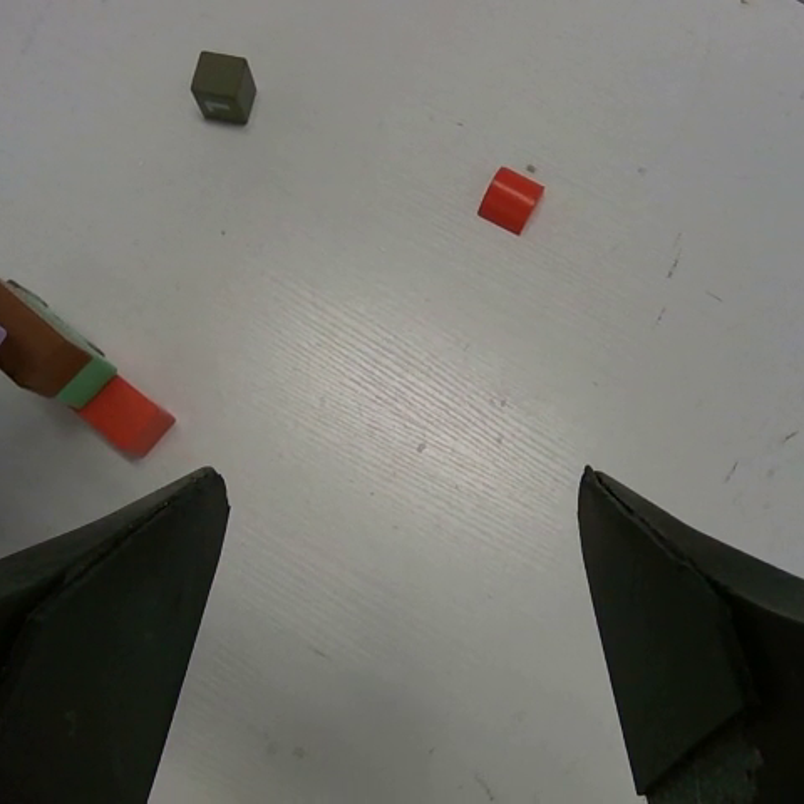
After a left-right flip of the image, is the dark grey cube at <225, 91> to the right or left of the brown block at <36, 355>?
Left.
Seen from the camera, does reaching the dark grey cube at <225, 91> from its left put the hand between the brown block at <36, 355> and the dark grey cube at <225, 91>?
Yes.
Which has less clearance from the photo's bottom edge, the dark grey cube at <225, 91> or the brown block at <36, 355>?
The brown block.
